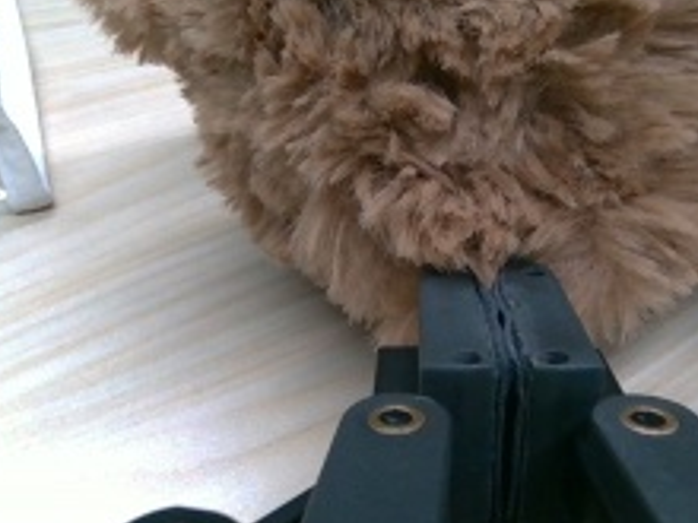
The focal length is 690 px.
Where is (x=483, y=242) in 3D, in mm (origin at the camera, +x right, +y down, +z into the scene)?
(20, -3, 98)

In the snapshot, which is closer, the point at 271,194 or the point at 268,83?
the point at 268,83

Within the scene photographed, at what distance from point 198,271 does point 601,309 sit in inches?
4.43

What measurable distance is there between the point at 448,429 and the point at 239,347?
0.10 metres

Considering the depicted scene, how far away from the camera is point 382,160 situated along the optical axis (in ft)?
0.33

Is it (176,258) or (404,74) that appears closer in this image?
(404,74)

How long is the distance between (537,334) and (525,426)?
0.47 inches

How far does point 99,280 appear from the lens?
185 mm

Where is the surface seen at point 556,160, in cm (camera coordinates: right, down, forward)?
(3.1, -1.5, 10.1)

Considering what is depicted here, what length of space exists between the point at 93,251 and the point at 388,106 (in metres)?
0.13

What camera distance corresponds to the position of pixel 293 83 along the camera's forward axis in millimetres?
98

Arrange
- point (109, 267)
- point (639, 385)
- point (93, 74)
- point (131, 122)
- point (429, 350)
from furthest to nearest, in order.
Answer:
point (93, 74)
point (131, 122)
point (109, 267)
point (639, 385)
point (429, 350)

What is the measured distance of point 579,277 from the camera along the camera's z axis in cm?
10.6

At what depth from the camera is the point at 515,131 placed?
0.324 ft

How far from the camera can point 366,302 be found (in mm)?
115

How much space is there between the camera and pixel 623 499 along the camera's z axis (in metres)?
0.06

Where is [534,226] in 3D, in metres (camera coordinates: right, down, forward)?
(0.027, -0.005, 0.100)

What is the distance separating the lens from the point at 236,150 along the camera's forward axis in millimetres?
125

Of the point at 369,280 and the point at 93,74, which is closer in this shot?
the point at 369,280

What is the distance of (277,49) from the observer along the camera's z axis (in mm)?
99

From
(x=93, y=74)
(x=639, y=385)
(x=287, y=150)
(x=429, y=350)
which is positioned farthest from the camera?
(x=93, y=74)

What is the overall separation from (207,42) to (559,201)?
2.22 inches

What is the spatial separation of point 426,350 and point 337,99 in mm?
37
